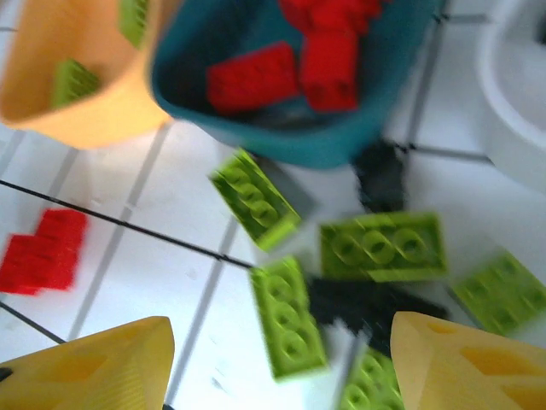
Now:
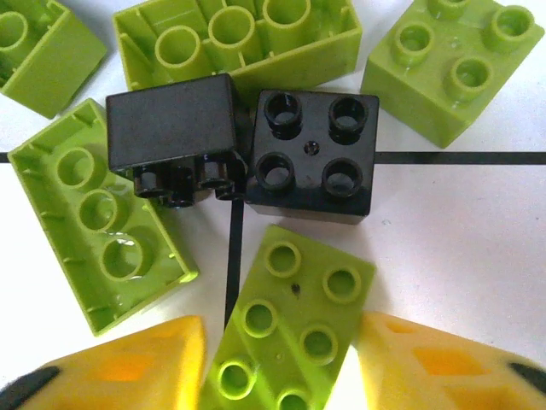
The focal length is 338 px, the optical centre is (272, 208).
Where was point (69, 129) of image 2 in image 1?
[279, 267]
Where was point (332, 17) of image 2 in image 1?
[435, 256]
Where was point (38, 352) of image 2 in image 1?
[235, 375]
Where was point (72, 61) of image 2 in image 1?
[288, 231]
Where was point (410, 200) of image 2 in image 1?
hidden
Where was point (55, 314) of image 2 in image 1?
[247, 359]
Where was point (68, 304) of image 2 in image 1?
[255, 356]
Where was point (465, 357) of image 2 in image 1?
on the gripper
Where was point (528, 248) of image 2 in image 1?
out of view
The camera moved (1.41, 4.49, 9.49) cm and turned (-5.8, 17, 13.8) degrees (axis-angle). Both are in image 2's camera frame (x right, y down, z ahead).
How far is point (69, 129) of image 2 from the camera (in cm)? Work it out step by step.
Same point in image 1: (279, 267)
Lens distortion: small
Corrected for the turn = (279, 267) rotated by (5.8, -17, -13.8) degrees = (188, 243)
Shift in x = 188 − 69 = 119 px
Pixels from centre = 188 − 272 = -84 px
Depth = (focal length × move right − pixels from centre × move ahead) / shift = (338 × 1.41 − (-84) × 9.49) / 119 = (476.58 − (-797.16)) / 119 = 1273.74 / 119 = 10.7 cm
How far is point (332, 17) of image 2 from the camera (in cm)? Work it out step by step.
Same point in image 1: (435, 256)
Lens distortion: small
Corrected for the turn = (435, 256) rotated by (5.8, -17, -13.8) degrees = (326, 194)
Shift in y = 194 − 17 = 177 px
Pixels from centre = 194 − 208 = -14 px
Depth = (focal length × move down − pixels from centre × move ahead) / shift = (338 × 4.49 − (-14) × 9.49) / 177 = (1517.62 − (-132.86)) / 177 = 1650.48 / 177 = 9.3 cm
